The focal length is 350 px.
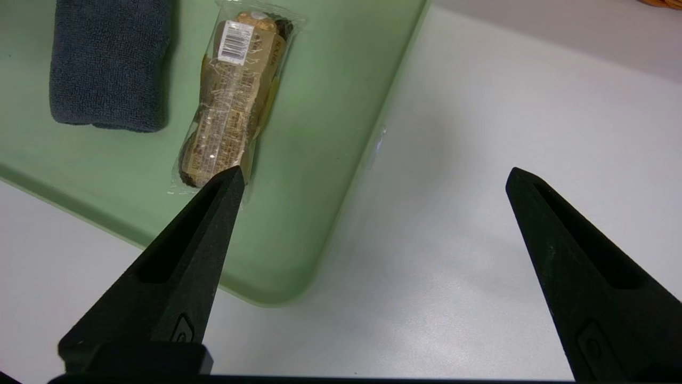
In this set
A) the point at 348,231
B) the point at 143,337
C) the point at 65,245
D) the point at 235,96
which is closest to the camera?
the point at 143,337

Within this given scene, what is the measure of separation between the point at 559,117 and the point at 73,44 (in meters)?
0.300

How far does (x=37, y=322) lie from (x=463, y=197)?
1.070 feet

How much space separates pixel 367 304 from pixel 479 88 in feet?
0.519

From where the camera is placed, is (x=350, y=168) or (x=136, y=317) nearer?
(x=136, y=317)

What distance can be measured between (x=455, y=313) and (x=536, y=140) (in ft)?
0.398

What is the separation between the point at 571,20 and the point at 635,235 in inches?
5.47

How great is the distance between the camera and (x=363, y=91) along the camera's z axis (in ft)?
0.758

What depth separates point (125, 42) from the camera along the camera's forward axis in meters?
0.209

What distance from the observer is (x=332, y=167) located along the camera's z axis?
233mm

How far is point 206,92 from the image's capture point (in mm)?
211

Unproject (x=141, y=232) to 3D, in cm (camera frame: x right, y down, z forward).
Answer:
(-14.7, 2.8, 24.9)

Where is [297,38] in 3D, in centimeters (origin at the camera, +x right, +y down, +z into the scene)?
(-3.2, -10.7, 23.8)

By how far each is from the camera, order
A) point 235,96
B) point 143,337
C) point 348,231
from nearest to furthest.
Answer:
point 143,337 < point 235,96 < point 348,231

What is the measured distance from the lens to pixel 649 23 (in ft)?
0.691

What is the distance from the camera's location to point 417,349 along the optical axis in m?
0.223

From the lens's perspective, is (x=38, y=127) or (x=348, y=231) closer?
(x=348, y=231)

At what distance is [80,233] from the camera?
10.13 inches

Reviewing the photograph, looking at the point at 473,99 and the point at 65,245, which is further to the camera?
the point at 65,245

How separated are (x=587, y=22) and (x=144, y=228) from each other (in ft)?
1.076

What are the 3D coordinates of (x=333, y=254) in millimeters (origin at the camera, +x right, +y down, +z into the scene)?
(-7, 40, 232)

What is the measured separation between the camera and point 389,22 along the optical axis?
0.230 metres

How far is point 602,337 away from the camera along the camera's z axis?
67 mm
